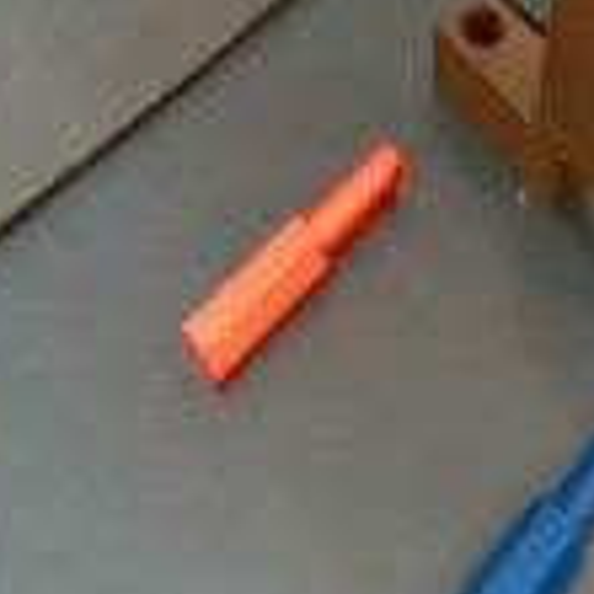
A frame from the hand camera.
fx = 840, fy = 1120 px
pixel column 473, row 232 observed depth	34.0cm.
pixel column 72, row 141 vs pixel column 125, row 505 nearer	Pixel column 125, row 505.
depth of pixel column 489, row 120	34.6cm.
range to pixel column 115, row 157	38.0cm.
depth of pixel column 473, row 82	34.3cm.
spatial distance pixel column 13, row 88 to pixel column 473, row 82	19.0cm.
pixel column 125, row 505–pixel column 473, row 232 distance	15.4cm.
